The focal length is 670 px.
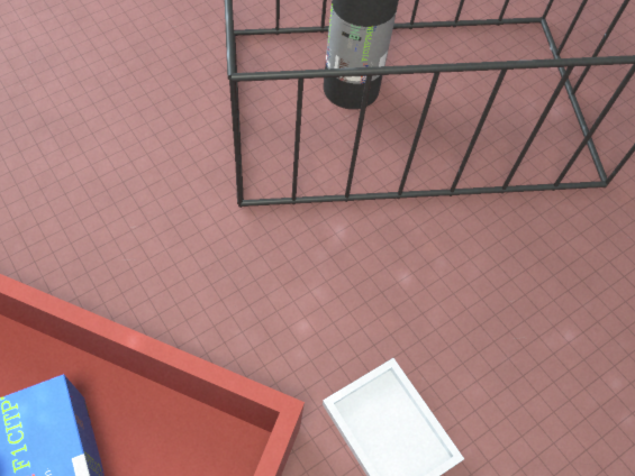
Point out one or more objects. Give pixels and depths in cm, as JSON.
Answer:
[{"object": "tray", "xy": [391, 432], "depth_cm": 53.8}]

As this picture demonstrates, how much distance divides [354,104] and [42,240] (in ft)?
1.096

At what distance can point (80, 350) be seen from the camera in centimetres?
55.2

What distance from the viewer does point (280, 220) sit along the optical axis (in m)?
0.627

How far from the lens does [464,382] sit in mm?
565

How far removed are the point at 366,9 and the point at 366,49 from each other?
0.049 metres

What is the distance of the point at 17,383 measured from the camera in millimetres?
536

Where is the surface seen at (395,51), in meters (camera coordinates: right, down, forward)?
(0.086, -0.207, 0.740)

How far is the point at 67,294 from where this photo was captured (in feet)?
1.896

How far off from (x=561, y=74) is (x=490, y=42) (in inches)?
3.32

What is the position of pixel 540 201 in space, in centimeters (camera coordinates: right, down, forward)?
(21.2, -3.6, 65.5)

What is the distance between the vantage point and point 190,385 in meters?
0.506

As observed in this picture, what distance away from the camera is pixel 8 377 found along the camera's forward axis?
537mm

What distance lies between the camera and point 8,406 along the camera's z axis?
0.463 metres
